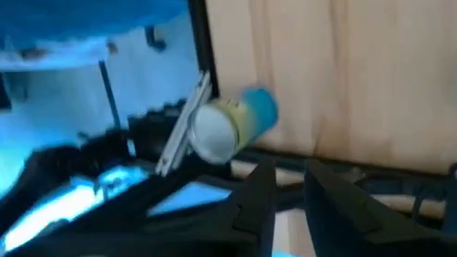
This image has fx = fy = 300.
Input: From the tips of the fingers, how far forward along the approach axis is the low blue-topped can near <230, 120>?
Output: 194 mm
Input: hmm, the low blue-topped can near <230, 120>... left of my hand or right?
Output: left
